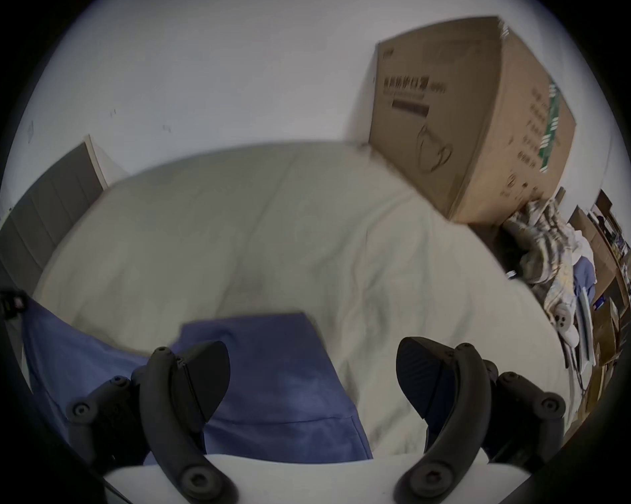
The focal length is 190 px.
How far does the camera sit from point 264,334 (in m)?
0.181

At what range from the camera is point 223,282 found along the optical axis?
0.225 meters

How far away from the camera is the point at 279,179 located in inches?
16.92

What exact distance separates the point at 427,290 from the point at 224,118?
0.889m

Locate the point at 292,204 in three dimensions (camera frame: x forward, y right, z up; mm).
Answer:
(349, -44, 90)

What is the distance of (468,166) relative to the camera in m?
0.252

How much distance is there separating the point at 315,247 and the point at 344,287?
0.252ft

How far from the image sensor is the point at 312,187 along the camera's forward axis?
40.1 centimetres

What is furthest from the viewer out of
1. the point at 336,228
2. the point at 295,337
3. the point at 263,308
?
the point at 336,228

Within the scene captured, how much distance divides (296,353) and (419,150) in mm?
493

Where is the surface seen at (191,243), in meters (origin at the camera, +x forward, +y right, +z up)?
(0.272, -0.206, 0.014)

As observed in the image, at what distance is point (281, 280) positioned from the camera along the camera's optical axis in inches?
9.11

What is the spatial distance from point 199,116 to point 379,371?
97.7 centimetres

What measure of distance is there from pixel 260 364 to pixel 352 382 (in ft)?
0.298

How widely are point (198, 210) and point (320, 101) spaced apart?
0.646 metres

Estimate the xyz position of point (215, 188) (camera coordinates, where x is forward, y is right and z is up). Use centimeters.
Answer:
(40.5, -24.5, 15.5)

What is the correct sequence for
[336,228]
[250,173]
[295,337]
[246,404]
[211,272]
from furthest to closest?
[250,173], [336,228], [211,272], [295,337], [246,404]

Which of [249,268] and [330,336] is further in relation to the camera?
[249,268]

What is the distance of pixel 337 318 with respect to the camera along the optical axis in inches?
7.83

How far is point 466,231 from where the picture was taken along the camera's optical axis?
32.5cm

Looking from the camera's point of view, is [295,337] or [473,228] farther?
[473,228]

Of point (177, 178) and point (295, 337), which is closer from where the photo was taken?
point (295, 337)

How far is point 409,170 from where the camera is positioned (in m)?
0.436
